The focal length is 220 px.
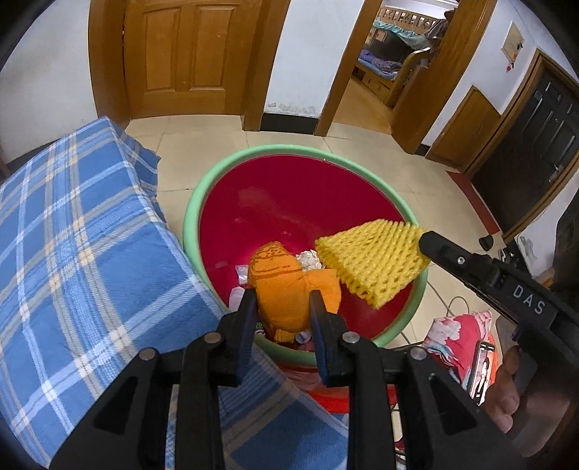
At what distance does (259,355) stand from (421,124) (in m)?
1.954

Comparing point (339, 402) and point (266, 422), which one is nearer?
point (266, 422)

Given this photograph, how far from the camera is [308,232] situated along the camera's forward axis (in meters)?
0.392

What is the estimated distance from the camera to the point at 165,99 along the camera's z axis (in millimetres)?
1022

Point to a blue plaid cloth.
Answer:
[72, 253]

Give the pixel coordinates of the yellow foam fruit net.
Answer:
[373,260]

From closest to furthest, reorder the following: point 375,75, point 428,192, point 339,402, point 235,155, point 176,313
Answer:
point 176,313 → point 339,402 → point 235,155 → point 428,192 → point 375,75

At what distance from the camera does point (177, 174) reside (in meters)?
0.891

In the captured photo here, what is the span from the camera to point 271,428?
89 millimetres

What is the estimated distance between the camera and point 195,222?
16.7cm

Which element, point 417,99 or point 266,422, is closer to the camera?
point 266,422

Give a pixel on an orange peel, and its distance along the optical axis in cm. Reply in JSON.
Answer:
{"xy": [286, 286], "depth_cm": 11.2}

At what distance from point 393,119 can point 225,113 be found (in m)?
1.528

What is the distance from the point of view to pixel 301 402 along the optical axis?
3.99 inches

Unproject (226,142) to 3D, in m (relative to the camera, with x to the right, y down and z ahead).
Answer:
(-0.325, -0.516, 1.080)

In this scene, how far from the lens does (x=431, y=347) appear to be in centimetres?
24.9

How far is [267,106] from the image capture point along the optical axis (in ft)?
3.527

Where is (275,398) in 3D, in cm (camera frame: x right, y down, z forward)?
(-0.6, 8.8, 10.0)

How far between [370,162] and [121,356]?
1.481 metres

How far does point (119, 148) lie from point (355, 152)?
138.6 centimetres
